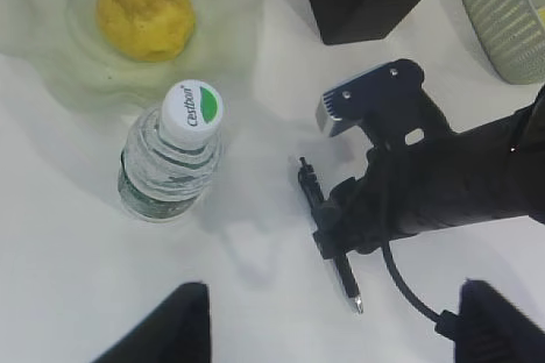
The black pen holder at (355,9) has a depth from the camera of five hundred eleven millimetres.
For alignment with the bottle at (172,150), the direction of travel is left.
From the hand camera's perspective, the black pen holder at (355,9) is offset from the gripper centerline by twenty-four millimetres up.
The forward offset of the bottle at (172,150) from the gripper's fingertips along the gripper's axis is two hundred ten millimetres.
Measured sideways from the fingers, the position of the black pen holder at (355,9) is twenty-two millimetres to the right.
To line the gripper up with the yellow pear at (143,13), it should move one hundred forty-two millimetres to the left and twenty-eight millimetres up.
Looking down the gripper's axis, the fingertips are behind the yellow pear at (143,13) by three hundred forty-eight millimetres.
